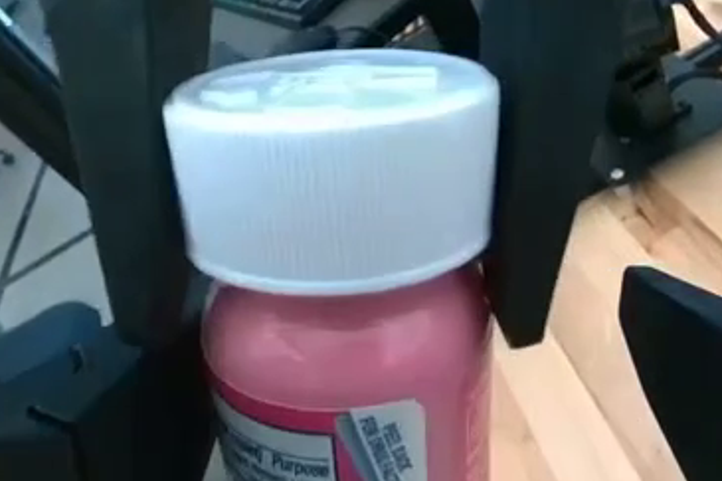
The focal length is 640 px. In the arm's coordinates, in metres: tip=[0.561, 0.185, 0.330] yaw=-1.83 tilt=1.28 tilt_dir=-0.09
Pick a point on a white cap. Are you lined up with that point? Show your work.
White cap: pixel (335, 157)
Spot straight below the gripper: (439, 288)
Gap right in the picture ≈ 0.010 m (as if seen from straight overhead; perspective puts the point's pixel left of the landing spot)
Gap up in the picture ≈ -0.023 m (as if seen from straight overhead; perspective puts the point's pixel above the landing spot)
Picture right, in the arm's axes = (cos(yaw), sin(yaw)) = (cos(-1.83), sin(-1.83)) = (-0.256, -0.967)
Picture up, in the arm's axes = (-sin(yaw), cos(yaw)) = (0.967, -0.256)
Move = gap right × picture right + gap up × picture up = 0.010 × (-0.256, -0.967) + (-0.023) × (0.967, -0.256) = (-0.025, -0.004) m
Target = tip + move = (0.561, 0.185) + (-0.025, -0.004) = (0.536, 0.181) m
Distance to move = √((-0.025)² + (-0.004)²) = 0.025 m
Lined up (within 0.02 m)? 0.025 ≥ 0.02, so no
